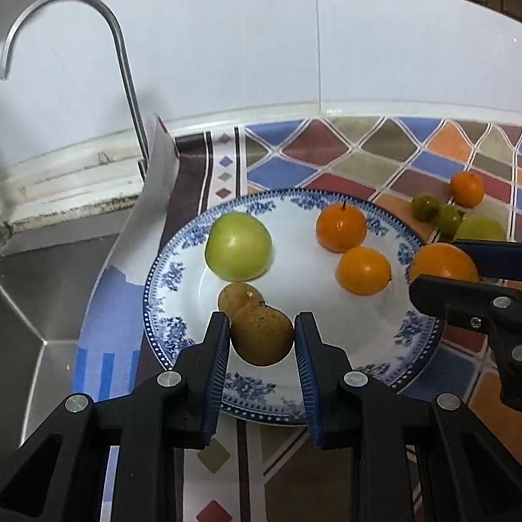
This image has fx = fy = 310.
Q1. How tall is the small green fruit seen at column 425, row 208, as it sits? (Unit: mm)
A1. As it sits, the small green fruit seen at column 425, row 208 is 22 mm tall.

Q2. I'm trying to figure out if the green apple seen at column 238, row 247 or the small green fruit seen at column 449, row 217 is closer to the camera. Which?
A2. Measured from the camera, the closer of the green apple seen at column 238, row 247 and the small green fruit seen at column 449, row 217 is the green apple.

